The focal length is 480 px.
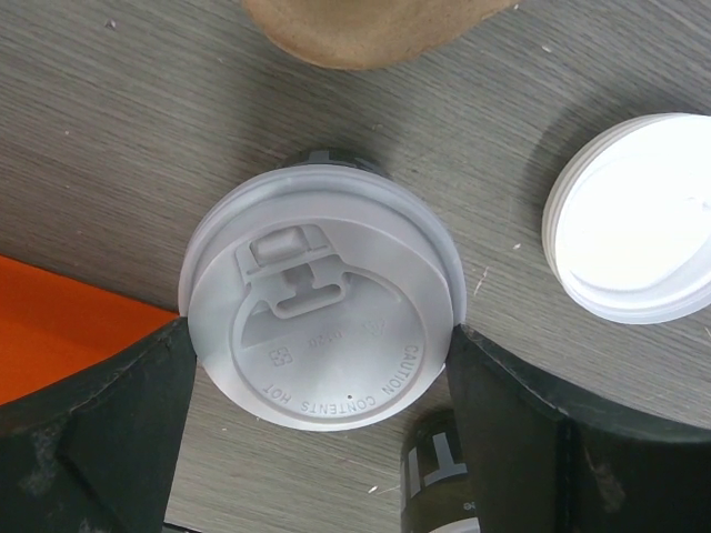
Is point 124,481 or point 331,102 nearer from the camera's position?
point 124,481

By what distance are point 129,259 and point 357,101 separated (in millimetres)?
138

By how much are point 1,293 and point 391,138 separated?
19.5 cm

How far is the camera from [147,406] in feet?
0.332

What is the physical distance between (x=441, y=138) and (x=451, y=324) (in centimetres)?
11.2

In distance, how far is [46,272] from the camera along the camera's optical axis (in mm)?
238

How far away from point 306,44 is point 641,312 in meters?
0.195

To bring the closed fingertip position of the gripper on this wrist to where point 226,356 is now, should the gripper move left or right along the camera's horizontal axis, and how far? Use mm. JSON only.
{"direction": "left", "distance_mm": 27}

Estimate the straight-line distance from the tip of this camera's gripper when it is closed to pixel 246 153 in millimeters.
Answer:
107

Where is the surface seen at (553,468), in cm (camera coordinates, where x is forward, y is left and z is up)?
(7.7, -3.1, -3.2)

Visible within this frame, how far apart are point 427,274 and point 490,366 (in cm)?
3.2

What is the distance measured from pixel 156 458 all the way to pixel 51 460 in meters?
0.044

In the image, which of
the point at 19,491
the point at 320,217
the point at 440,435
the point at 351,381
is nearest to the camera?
the point at 19,491

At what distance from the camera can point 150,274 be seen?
0.803ft

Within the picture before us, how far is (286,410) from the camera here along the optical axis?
0.150 metres

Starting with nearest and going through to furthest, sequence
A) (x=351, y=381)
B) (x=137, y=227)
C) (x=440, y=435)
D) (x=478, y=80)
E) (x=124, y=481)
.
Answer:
(x=124, y=481) → (x=351, y=381) → (x=478, y=80) → (x=137, y=227) → (x=440, y=435)

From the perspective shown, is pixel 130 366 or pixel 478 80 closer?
pixel 130 366

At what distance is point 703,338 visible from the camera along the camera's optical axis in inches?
11.04

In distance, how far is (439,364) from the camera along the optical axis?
14.4cm

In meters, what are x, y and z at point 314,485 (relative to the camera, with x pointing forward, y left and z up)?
(0.325, 0.028, -0.150)

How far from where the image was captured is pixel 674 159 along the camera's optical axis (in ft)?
0.698

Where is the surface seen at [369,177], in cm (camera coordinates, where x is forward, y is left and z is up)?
(13.4, -0.4, 2.5)

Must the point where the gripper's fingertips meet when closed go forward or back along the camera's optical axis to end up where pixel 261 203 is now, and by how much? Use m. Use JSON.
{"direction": "back", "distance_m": 0.020}

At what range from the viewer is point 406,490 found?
260 mm

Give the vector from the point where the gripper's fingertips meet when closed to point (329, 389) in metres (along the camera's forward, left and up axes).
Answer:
(-0.002, -0.003, -0.018)

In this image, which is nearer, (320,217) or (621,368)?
(320,217)

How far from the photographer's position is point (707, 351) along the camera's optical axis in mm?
285
